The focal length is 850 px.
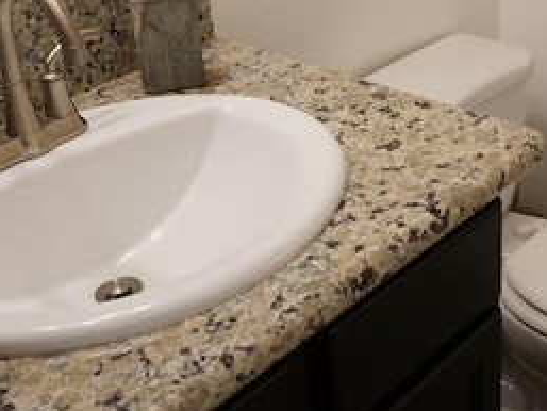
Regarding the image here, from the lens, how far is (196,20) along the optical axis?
1130 millimetres

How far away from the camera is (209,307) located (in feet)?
2.45

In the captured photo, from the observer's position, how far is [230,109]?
3.49ft

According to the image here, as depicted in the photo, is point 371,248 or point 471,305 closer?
point 371,248

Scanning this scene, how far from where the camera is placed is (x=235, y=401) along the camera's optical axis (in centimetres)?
75

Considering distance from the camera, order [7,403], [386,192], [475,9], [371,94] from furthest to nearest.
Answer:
[475,9] > [371,94] > [386,192] > [7,403]

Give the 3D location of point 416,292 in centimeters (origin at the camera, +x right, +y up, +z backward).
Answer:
(15, -9, -88)

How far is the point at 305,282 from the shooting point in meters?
0.76

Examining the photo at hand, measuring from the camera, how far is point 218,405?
71cm

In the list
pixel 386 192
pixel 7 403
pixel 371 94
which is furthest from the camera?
pixel 371 94

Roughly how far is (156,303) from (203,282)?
0.04m

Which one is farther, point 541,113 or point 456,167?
point 541,113

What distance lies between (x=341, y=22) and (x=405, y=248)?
813mm

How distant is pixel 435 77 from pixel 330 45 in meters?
0.20

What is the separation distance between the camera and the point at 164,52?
44.2 inches

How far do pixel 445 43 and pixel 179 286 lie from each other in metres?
1.11

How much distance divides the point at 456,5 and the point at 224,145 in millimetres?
895

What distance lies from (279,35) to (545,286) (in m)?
0.63

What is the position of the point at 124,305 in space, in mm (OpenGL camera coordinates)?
(-122, -81, -741)

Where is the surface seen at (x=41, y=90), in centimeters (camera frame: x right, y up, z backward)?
(-27, 14, -104)

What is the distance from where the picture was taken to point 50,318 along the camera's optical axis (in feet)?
2.44

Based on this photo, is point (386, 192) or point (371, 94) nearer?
point (386, 192)

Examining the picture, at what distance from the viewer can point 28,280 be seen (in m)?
0.96
